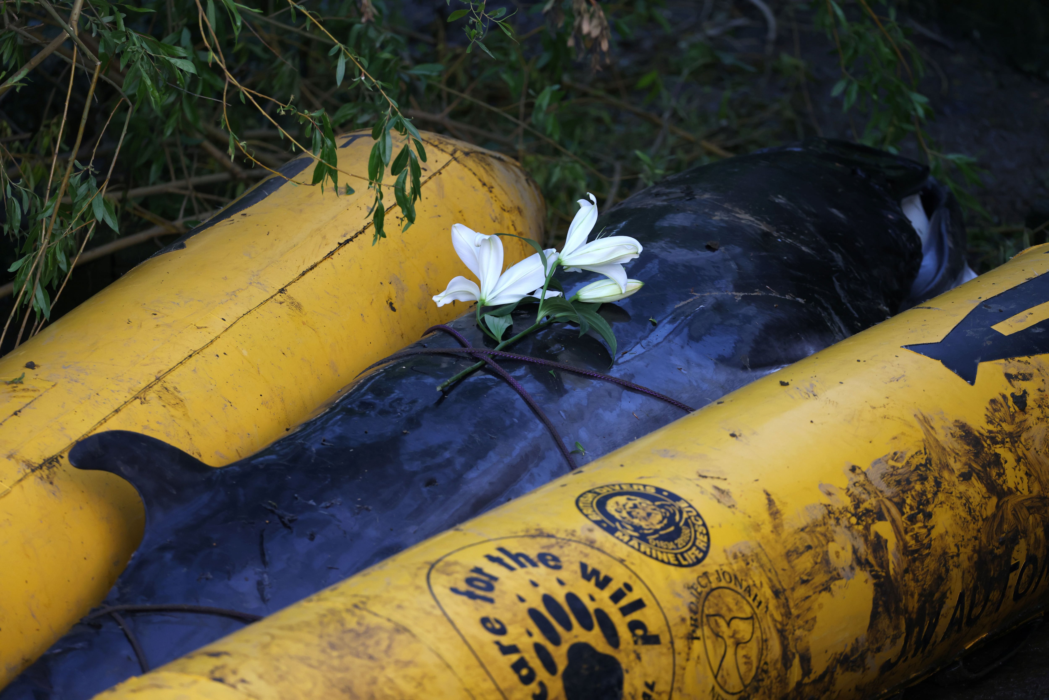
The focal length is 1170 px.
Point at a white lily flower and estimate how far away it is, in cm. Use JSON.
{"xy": [490, 271], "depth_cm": 180.9}
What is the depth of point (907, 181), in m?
2.351
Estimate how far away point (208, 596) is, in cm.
149.3
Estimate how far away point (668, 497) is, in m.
1.442
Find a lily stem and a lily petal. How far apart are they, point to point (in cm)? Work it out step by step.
Lily stem: pixel (482, 362), depth: about 176.3 cm
Lily petal: pixel (603, 252), depth: about 179.7 cm
Difference across the image: about 25.2 cm
Depth difference = 179.7 - 176.3 = 3.4 cm
Total distance = sqrt(difference across the image^2 + depth difference^2) = sqrt(25.2^2 + 3.4^2) = 25.4 cm
